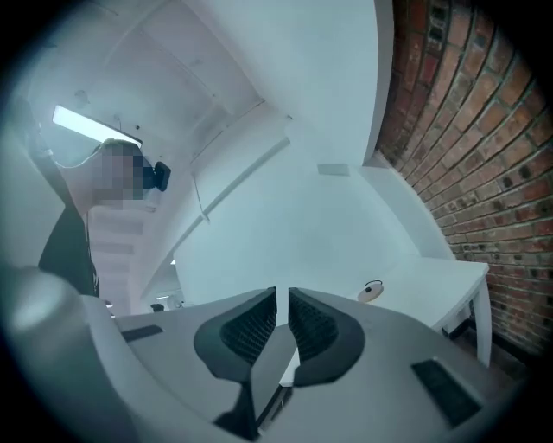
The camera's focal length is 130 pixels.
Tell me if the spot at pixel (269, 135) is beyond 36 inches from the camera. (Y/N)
Y

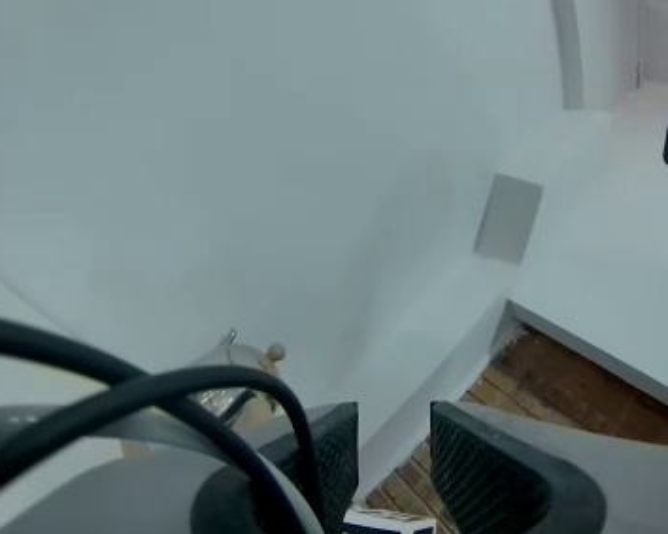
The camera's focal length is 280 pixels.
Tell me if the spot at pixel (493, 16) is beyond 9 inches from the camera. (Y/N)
Y

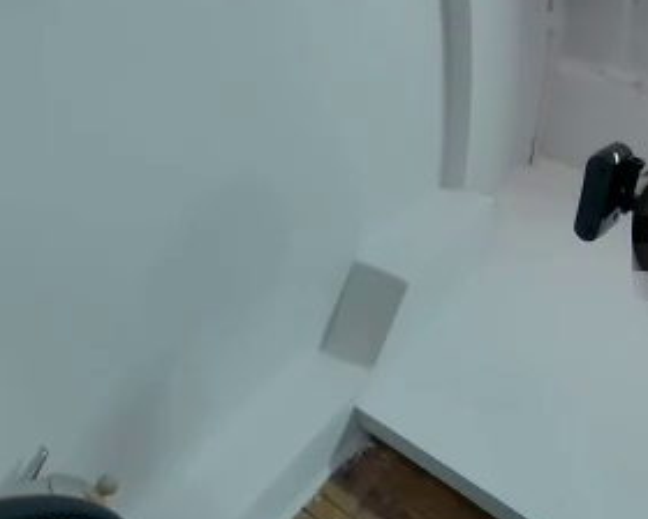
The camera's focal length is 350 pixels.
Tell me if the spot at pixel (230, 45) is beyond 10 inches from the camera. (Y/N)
Y

